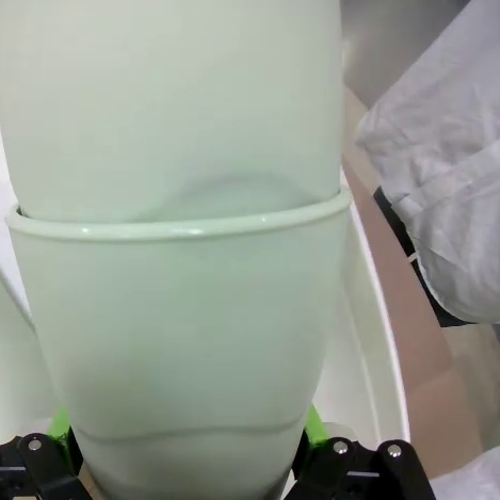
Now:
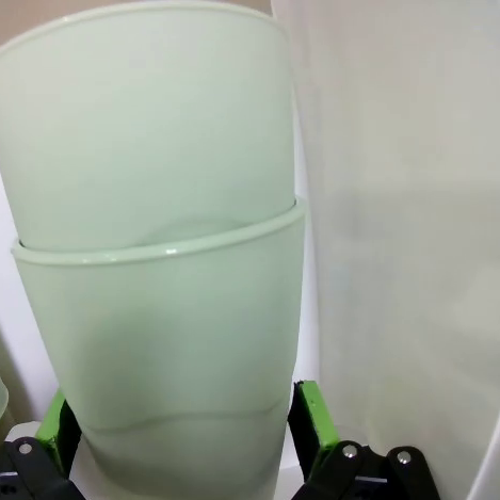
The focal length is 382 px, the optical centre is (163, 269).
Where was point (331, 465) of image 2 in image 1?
on the gripper
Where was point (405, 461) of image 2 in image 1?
on the gripper
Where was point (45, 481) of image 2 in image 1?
on the gripper
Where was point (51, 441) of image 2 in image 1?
on the gripper
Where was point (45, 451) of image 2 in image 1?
on the gripper
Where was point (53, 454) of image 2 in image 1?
on the gripper
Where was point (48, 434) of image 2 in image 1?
on the gripper
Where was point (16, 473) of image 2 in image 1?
on the gripper
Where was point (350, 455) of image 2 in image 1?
on the gripper
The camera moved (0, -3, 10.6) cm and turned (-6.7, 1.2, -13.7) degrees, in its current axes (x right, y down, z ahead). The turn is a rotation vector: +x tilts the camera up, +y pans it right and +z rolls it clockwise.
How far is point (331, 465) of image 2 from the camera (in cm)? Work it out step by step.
Same point in image 1: it moves with the camera, so can't triangulate
Depth ≈ 8.1 cm
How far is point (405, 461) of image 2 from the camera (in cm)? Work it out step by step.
Same point in image 1: it moves with the camera, so can't triangulate
Depth ≈ 7.5 cm
